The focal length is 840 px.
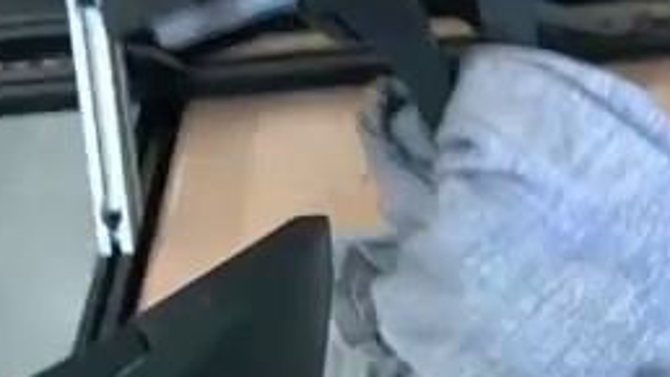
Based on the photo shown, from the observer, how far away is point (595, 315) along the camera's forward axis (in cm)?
21.1

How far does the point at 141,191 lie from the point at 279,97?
0.344 ft

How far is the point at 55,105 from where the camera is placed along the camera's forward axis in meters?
0.538

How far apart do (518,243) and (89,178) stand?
1.138 ft

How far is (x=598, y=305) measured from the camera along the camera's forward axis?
0.691 ft

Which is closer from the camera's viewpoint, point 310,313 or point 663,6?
point 310,313

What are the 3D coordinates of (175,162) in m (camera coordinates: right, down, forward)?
(-0.092, -0.016, 0.520)

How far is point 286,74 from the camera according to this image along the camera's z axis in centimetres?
53.0

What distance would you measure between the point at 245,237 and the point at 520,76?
0.287m

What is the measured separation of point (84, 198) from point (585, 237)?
0.349 metres

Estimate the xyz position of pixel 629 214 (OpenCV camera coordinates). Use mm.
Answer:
(76, 7, 210)

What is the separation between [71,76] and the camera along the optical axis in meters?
0.534

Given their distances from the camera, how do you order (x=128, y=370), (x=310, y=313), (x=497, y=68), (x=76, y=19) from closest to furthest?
(x=128, y=370) → (x=310, y=313) → (x=497, y=68) → (x=76, y=19)

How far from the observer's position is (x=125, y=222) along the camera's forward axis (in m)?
0.467

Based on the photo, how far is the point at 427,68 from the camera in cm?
22.2

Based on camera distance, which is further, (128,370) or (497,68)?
(497,68)

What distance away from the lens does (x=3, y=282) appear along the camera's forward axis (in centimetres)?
47.3

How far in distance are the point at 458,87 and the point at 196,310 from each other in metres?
0.153

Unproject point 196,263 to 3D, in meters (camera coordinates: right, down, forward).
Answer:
(-0.072, 0.039, 0.472)

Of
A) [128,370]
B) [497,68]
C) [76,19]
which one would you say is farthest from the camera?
[76,19]

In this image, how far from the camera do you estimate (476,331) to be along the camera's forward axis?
8.36 inches

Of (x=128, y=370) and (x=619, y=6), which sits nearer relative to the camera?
(x=128, y=370)

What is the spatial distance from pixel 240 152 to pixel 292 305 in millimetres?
430
